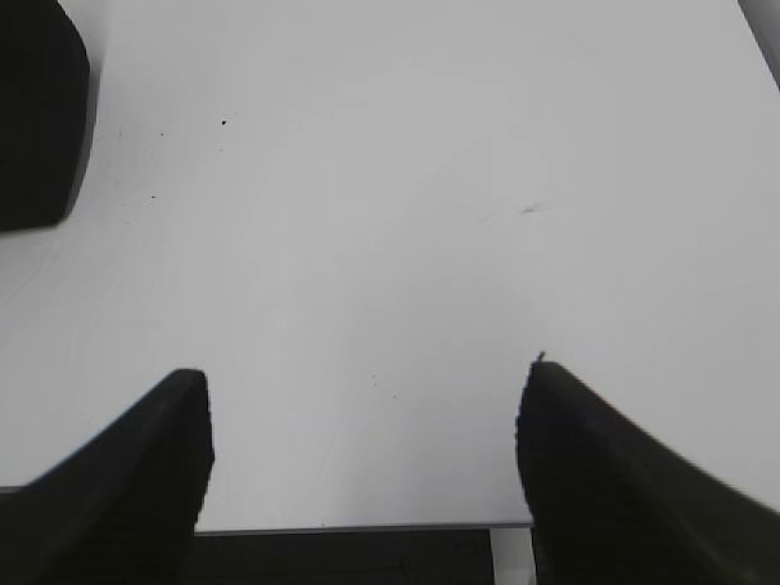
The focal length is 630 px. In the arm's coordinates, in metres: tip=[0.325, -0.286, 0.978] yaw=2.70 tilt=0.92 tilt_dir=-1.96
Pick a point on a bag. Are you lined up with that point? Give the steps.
Bag: pixel (17, 116)
Where the gripper would land if lowered vertically: (393, 540)
Gap right in the image ≈ -0.215 m
Gap up in the image ≈ 0.237 m
Image right, in the arm's axes = (cos(yaw), sin(yaw)) = (cos(2.70), sin(2.70)) = (-0.904, 0.427)
Image up, in the arm's axes = (-sin(yaw), cos(yaw)) = (-0.427, -0.904)
Move = gap right × image right + gap up × image up = -0.215 × (-0.904, 0.427) + 0.237 × (-0.427, -0.904) = (0.093, -0.306) m
New position = tip + move = (0.325, -0.286) + (0.093, -0.306) = (0.418, -0.592) m
Length of the move = √(0.093² + (-0.306)²) = 0.320 m
Lined up (within 0.02 m)? 0.320 ≥ 0.02, so no
